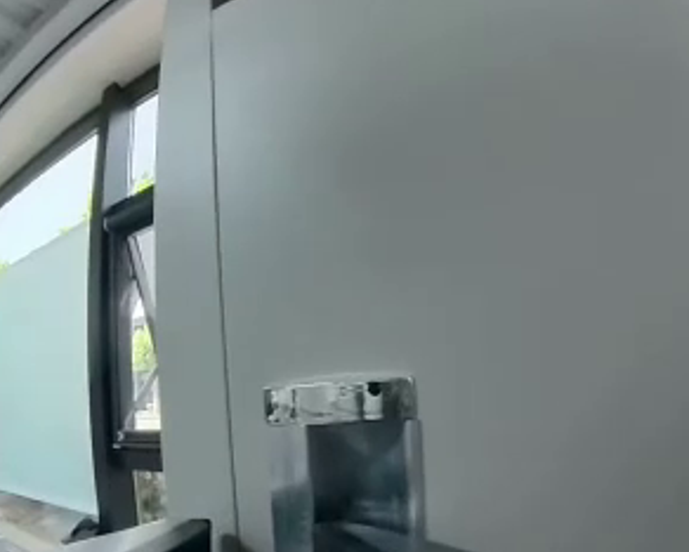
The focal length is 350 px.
How far off is the recessed metal handle seen at (348, 449) from the surface at (38, 159)? Round it. Answer: 90 inches.
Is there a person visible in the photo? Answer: No, there is no person visible in the photo.
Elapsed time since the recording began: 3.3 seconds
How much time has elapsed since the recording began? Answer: 3.3 seconds
farther from camera: the surface at (138, 222) than the recessed metal handle seen at (348, 449)? Reply YES or NO. Answer: YES.
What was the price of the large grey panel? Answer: The photo cannot tell.
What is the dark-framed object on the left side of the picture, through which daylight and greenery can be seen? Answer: It is a window.
